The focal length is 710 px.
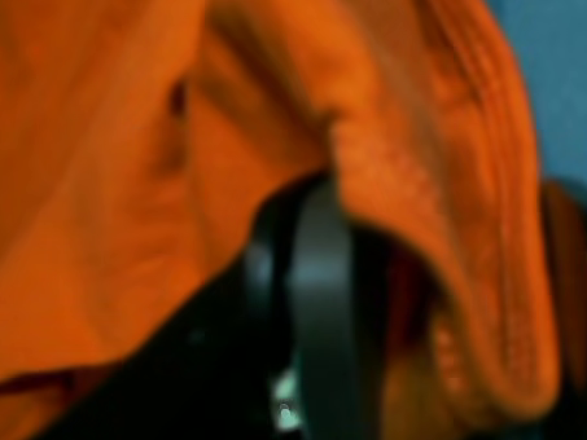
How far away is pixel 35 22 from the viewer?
0.248 meters

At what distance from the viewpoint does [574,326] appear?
0.084 metres

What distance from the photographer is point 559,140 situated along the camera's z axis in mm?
108

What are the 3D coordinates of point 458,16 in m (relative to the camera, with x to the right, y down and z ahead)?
(0.027, -0.033, 0.115)

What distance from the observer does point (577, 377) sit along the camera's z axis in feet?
0.269

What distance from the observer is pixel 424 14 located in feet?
0.391

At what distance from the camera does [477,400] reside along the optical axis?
0.291ft

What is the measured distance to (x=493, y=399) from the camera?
0.087 m

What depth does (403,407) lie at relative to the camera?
0.097 m

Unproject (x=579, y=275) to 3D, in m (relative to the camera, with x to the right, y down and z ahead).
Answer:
(0.035, 0.007, 0.083)

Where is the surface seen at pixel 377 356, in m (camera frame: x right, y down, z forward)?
(0.011, 0.018, 0.092)

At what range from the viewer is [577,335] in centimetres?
8.3
